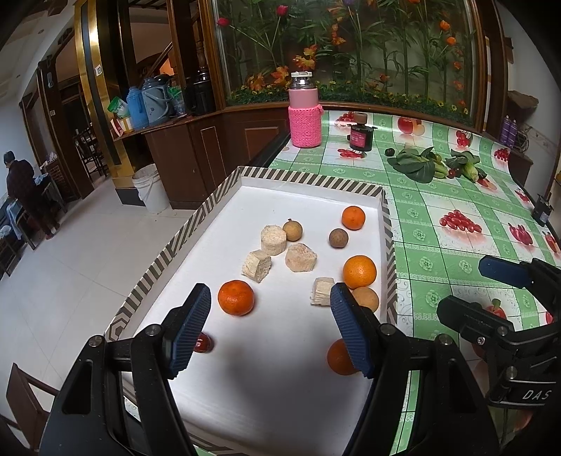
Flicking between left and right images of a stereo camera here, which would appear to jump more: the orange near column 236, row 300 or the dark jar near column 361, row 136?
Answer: the orange
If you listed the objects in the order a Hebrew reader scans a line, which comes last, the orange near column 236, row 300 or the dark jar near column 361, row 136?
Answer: the orange
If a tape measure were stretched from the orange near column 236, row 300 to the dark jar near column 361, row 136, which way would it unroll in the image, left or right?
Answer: right
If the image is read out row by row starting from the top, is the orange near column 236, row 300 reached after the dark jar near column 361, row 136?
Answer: yes
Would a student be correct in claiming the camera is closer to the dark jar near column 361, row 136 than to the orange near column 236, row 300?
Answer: no
